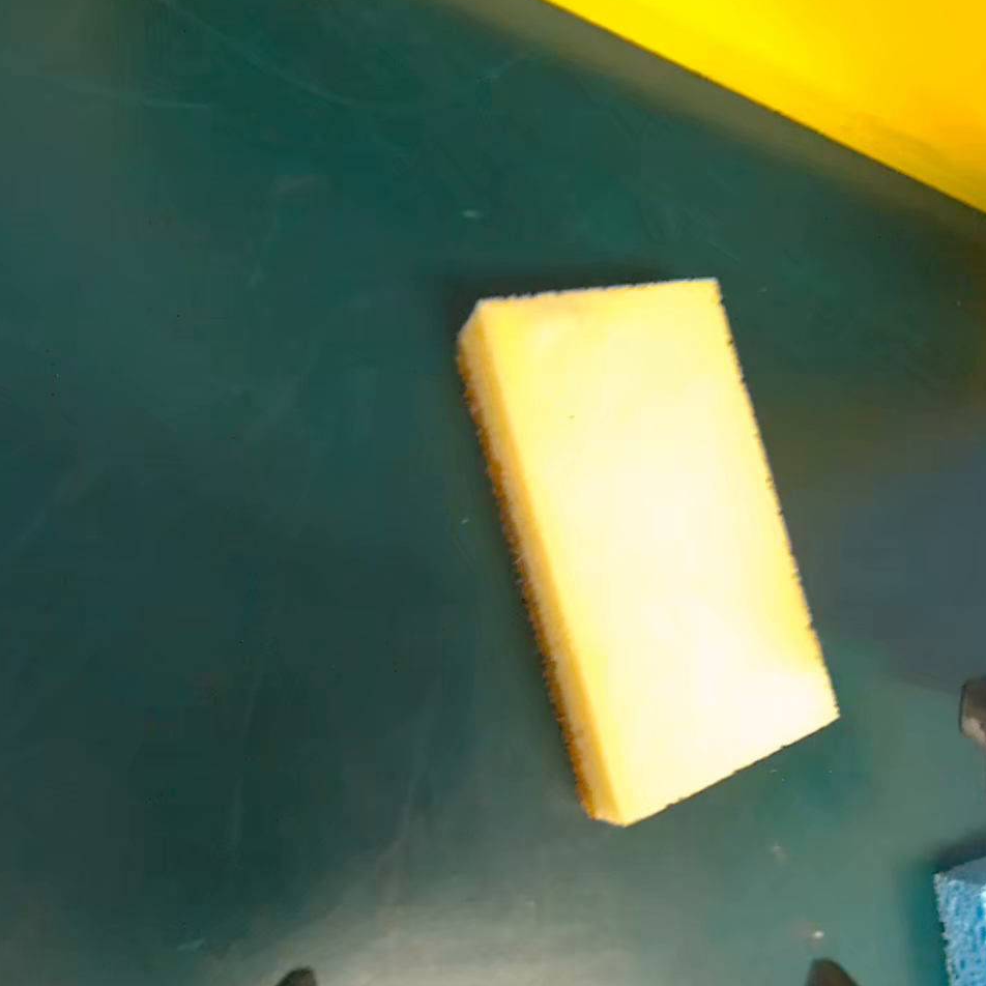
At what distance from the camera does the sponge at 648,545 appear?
I'd estimate 16.2 centimeters.
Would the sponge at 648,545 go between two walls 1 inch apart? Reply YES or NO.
NO
